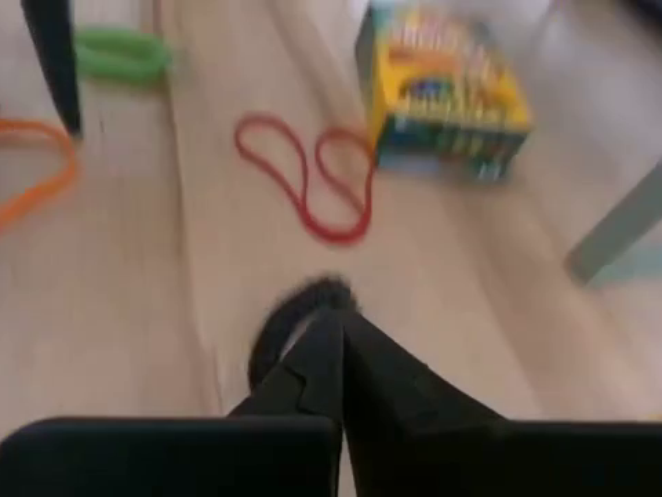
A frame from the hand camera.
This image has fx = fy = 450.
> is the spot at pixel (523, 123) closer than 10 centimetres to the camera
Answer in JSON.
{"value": false}
